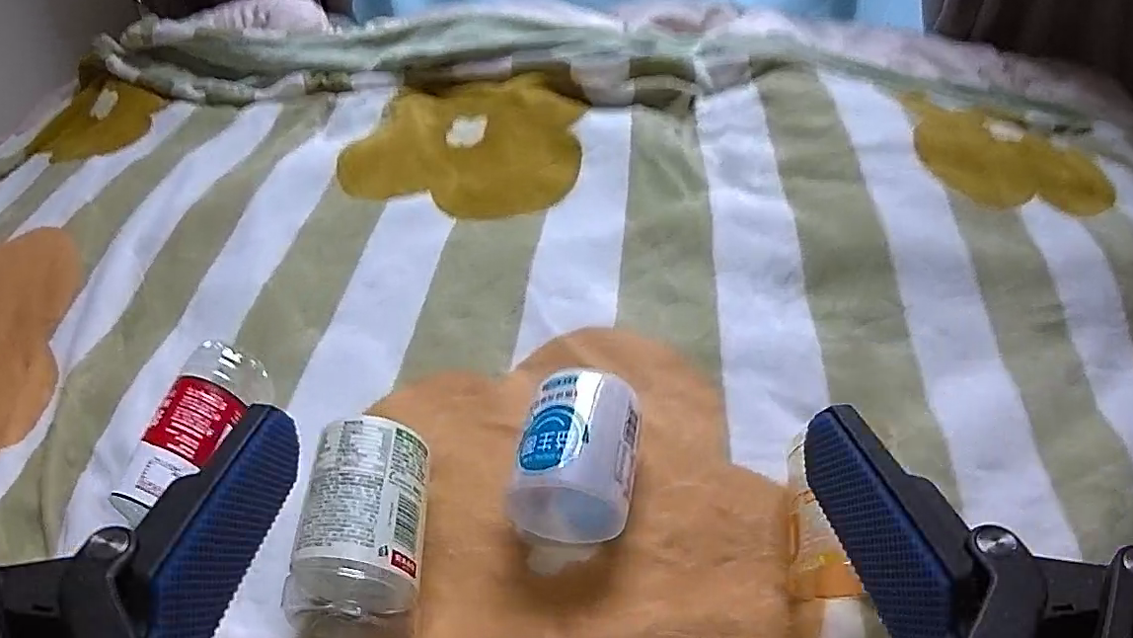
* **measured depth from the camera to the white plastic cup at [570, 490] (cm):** 25.0
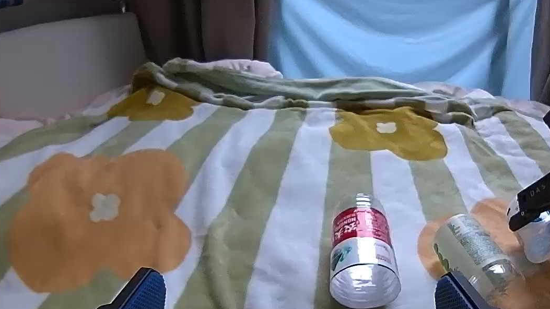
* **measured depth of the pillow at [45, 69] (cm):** 56.8
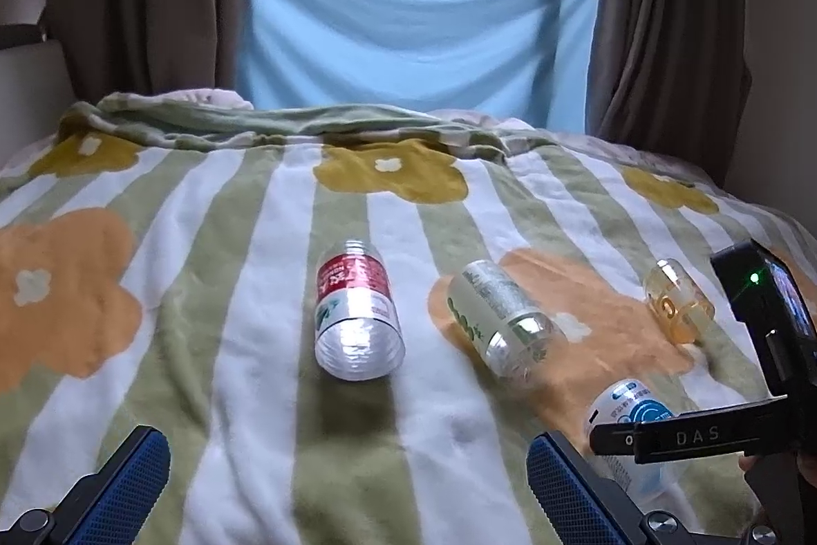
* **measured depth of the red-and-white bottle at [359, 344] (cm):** 29.9
